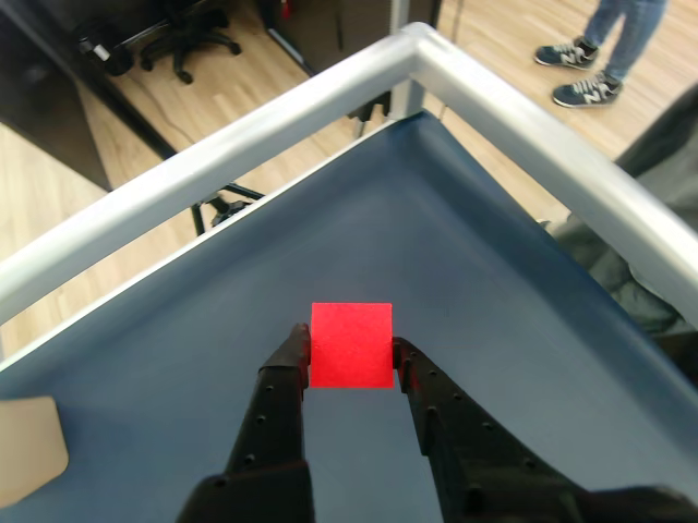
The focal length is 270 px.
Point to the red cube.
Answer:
[350,345]

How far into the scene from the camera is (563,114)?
1.015 metres
